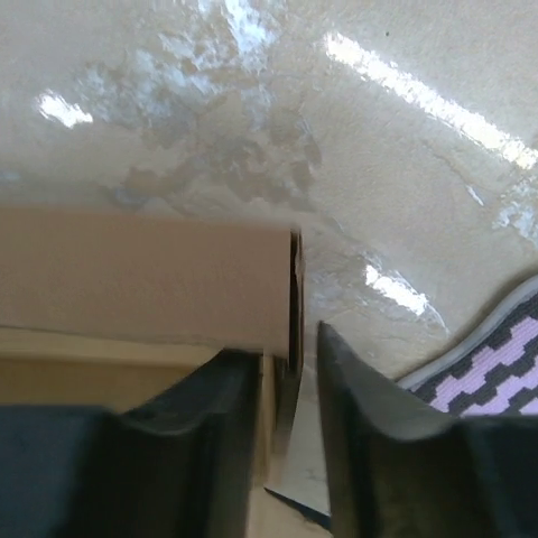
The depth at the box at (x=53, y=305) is 10.7 centimetres.
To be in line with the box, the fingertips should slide 5.7 centimetres to the left.
